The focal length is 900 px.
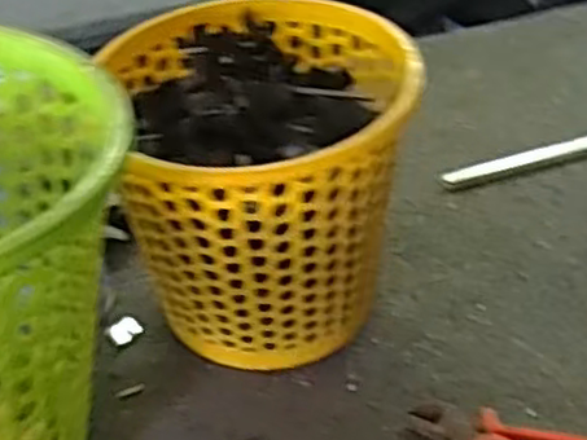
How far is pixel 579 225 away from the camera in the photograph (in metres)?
0.72

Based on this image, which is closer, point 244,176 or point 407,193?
point 244,176

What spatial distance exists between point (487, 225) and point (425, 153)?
104 millimetres

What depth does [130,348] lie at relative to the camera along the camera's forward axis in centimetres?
64.6

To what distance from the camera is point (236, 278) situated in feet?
1.76

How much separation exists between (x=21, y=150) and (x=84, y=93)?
89 millimetres

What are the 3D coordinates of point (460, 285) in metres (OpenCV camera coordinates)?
(0.123, 0.048, 0.676)

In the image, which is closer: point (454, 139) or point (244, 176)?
point (244, 176)

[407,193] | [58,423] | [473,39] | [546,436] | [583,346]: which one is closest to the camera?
[58,423]

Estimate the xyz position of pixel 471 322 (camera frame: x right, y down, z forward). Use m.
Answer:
(0.124, 0.072, 0.643)

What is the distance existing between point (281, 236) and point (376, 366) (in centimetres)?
15.0

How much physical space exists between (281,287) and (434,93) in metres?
0.41

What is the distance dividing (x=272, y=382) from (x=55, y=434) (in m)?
0.18

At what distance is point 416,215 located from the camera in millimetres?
739

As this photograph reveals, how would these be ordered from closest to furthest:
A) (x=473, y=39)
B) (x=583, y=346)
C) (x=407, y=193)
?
(x=583, y=346), (x=407, y=193), (x=473, y=39)

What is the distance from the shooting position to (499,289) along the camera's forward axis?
2.201 feet

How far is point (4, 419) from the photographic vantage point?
408 mm

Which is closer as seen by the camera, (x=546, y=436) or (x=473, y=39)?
(x=546, y=436)

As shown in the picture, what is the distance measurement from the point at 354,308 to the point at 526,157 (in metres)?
0.28

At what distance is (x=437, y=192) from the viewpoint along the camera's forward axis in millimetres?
762

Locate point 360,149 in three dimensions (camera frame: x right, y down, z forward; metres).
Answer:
(0.037, -0.039, 0.494)

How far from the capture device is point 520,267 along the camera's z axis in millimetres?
690

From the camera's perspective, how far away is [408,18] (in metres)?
1.93
